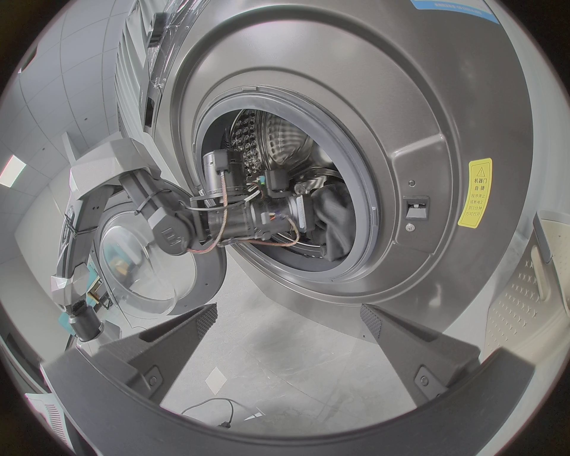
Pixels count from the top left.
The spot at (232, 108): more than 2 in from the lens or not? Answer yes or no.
yes

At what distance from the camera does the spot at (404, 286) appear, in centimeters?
approximately 15.9 cm

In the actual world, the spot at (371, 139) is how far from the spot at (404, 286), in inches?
approximately 7.0 in

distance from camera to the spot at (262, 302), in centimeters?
approximately 67.1 cm

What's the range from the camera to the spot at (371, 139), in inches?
approximately 3.8 in

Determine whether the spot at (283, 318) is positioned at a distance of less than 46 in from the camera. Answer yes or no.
yes

